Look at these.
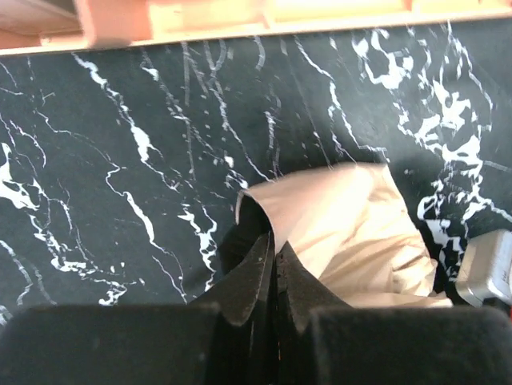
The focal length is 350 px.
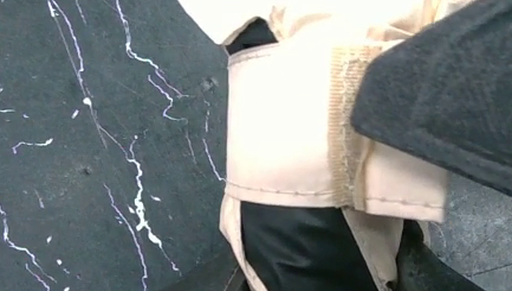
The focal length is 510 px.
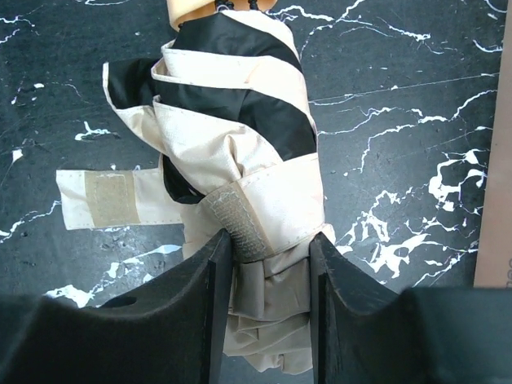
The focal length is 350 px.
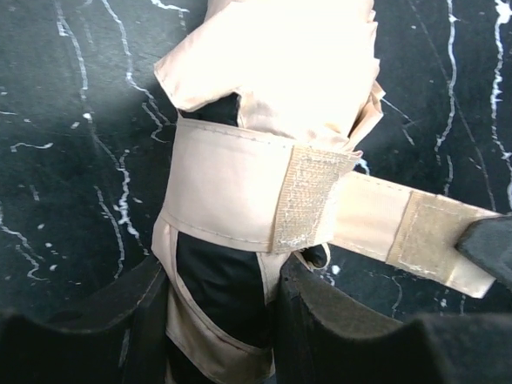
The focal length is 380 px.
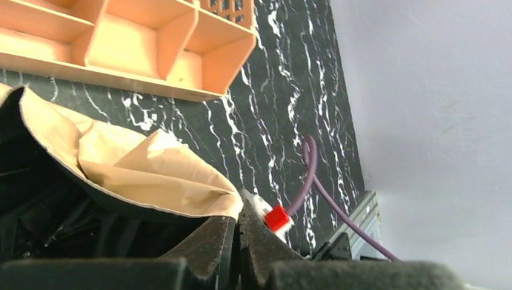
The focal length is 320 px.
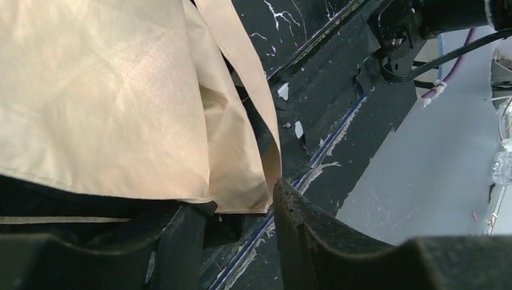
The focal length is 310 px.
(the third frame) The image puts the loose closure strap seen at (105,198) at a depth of 18.2 cm.
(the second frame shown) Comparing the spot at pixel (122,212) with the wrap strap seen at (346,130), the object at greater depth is the spot at pixel (122,212).
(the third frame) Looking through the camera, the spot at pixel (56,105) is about 17.9 cm away.
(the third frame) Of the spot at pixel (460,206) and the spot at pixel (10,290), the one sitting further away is the spot at pixel (460,206).
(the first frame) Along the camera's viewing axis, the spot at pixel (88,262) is 32.5 cm out.
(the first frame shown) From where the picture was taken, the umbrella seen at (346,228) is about 21.7 cm away.
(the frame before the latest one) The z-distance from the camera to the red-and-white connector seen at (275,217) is 27.2 cm.
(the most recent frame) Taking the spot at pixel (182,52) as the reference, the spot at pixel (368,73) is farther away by 15.0 cm.
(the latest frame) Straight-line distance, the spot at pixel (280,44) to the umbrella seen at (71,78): 13.2 cm.
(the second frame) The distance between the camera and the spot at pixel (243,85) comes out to 9.9 cm.
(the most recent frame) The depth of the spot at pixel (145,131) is 11.9 cm.
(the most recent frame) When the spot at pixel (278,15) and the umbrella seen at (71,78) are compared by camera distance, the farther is the spot at pixel (278,15).
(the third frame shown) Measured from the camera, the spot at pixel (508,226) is 18.8 cm away.
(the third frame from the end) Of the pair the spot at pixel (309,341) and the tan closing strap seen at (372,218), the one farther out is the tan closing strap seen at (372,218).
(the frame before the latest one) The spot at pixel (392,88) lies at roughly 71.6 cm from the camera.
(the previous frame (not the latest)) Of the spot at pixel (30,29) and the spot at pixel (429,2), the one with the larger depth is the spot at pixel (429,2).
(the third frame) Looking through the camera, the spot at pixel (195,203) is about 14.1 cm away.
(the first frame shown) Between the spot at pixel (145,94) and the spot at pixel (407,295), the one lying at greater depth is the spot at pixel (145,94).
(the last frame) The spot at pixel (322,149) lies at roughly 24.0 cm from the camera.
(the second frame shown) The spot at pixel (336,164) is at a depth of 9.2 cm.
